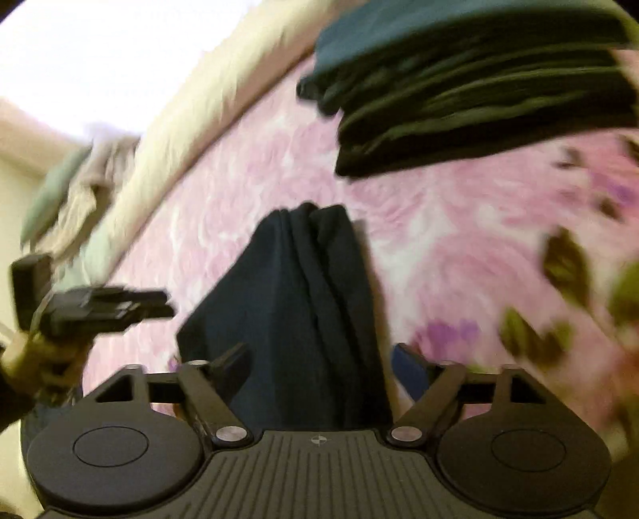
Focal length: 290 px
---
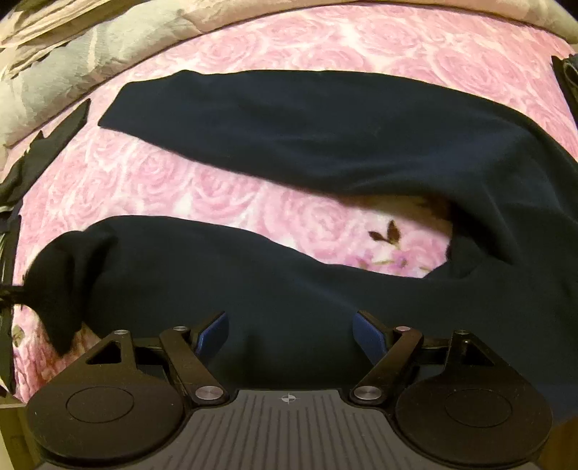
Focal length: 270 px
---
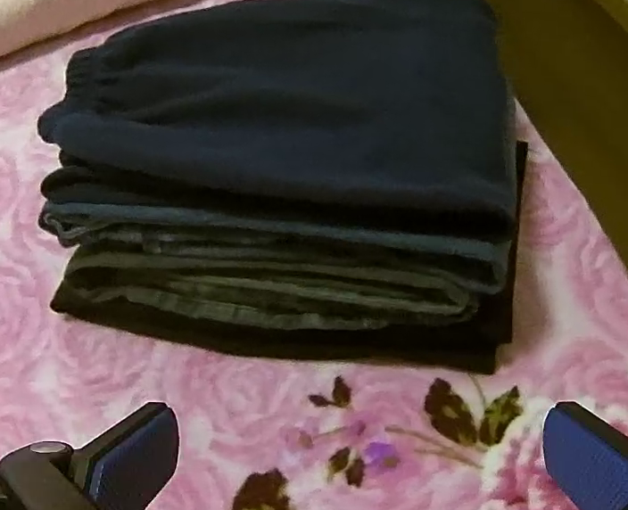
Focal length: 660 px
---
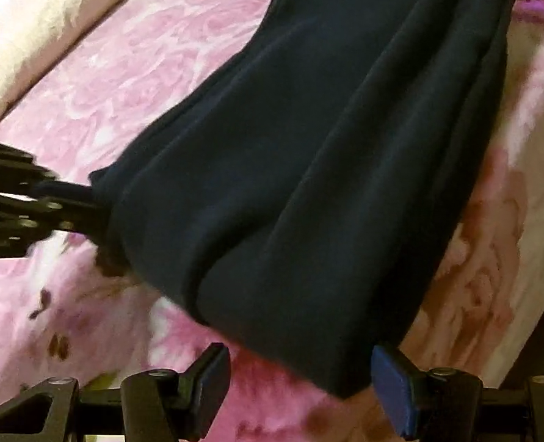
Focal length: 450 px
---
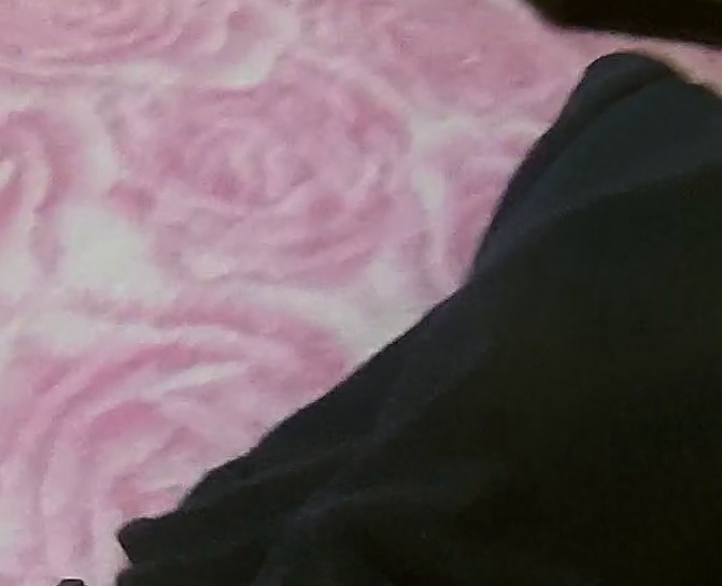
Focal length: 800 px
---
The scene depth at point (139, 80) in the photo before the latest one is four hundred eighty-seven millimetres.
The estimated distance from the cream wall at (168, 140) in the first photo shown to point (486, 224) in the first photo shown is seven hundred seven millimetres.
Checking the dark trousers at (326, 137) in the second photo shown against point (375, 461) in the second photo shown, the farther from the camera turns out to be the dark trousers at (326, 137) in the second photo shown.
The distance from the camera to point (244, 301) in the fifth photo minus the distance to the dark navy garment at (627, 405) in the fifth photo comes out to fifty-eight millimetres.
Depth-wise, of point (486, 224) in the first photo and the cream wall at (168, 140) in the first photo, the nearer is point (486, 224) in the first photo.
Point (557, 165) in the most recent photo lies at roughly two hundred forty-seven millimetres from the camera.
